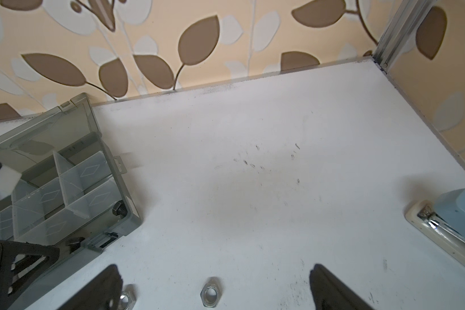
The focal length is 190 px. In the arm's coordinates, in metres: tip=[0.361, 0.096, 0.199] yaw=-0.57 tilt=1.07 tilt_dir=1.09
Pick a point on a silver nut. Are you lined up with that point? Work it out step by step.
Silver nut: pixel (209, 294)
Going straight down, the gripper lands at: (235, 295)
Gap right in the image ≈ -0.033 m
Gap up in the image ≈ 0.001 m
Image right, in the arm's axes = (cos(yaw), sin(yaw)) = (cos(-0.57), sin(-0.57)) = (0.842, -0.540)
Image up, in the arm's axes = (-sin(yaw), cos(yaw)) = (0.540, 0.842)
Move = gap right · image right + gap up · image up = -0.033 · (0.842, -0.540) + 0.001 · (0.540, 0.842) = (-0.027, 0.019) m
New position = tip + move = (0.361, 0.096) + (-0.027, 0.019) = (0.334, 0.115) m
Length of the move = √((-0.027)² + 0.019²) = 0.033 m
Lined up (within 0.02 m)? 0.033 ≥ 0.02, so no
